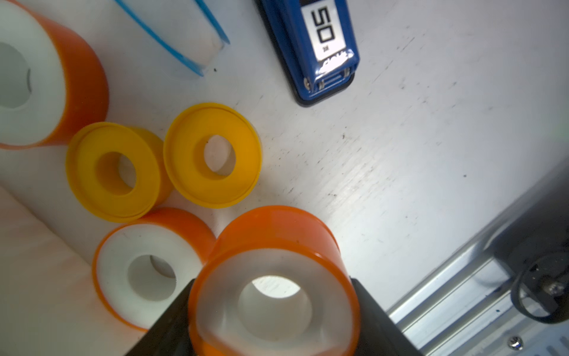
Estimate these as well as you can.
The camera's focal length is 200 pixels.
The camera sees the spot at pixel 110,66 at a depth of 12 centimeters.
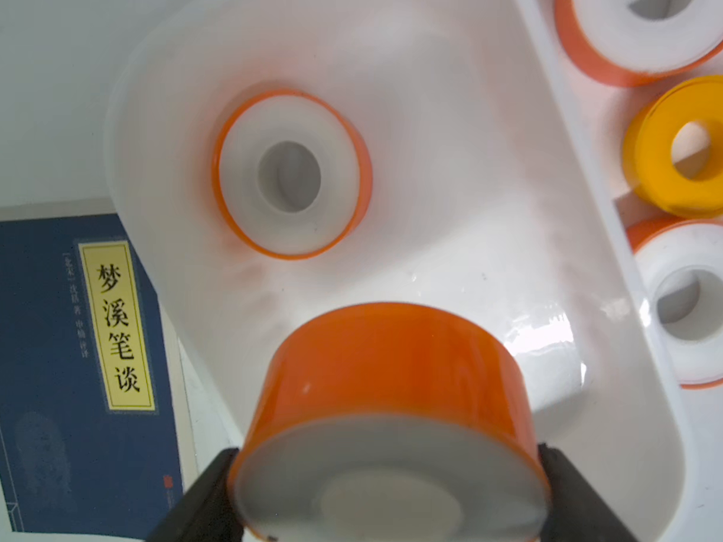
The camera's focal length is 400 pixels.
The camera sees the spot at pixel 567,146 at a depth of 12 centimeters.
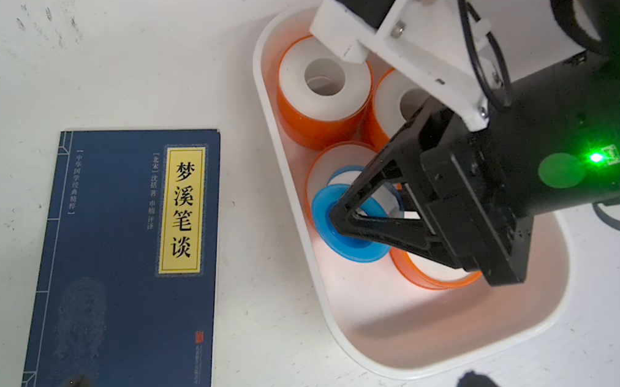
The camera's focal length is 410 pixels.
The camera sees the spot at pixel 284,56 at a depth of 30 centimeters.
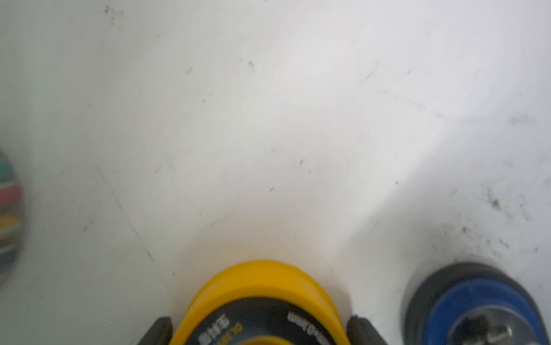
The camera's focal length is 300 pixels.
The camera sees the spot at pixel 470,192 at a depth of 10 centimeters.
